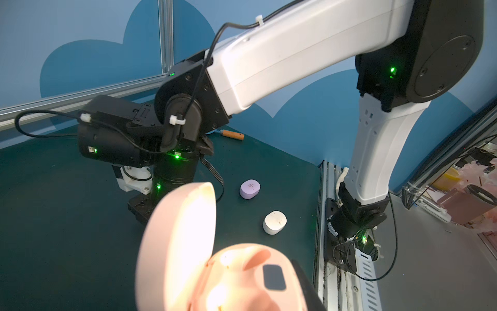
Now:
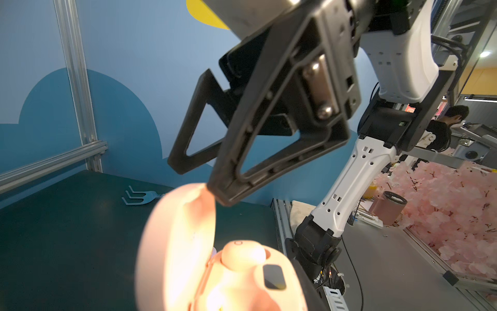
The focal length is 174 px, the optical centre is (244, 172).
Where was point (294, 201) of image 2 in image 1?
[346, 168]
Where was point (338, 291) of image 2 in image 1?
[369, 256]
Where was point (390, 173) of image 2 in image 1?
[490, 168]
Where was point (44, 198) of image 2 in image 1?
hidden
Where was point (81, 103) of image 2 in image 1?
[165, 32]
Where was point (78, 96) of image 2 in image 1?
[163, 24]
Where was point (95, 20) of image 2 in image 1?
out of view
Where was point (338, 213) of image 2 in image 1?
moved
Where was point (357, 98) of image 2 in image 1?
moved
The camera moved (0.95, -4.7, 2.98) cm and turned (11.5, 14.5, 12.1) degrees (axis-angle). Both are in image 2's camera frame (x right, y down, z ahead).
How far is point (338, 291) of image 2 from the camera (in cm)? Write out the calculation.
Same point in image 1: (369, 256)
Lens distortion: small, but non-square pixels can throw off triangulation
Depth by eye: about 42.6 cm
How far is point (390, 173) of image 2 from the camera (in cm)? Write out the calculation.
Same point in image 1: (490, 168)
Lens distortion: small
Without the rotation = (490, 168) rotated by (-11.5, -14.5, -12.1) degrees = (389, 165)
Disparity in y = 165 - 173 = -8 px, too small to triangulate
Depth by eye: about 85.3 cm
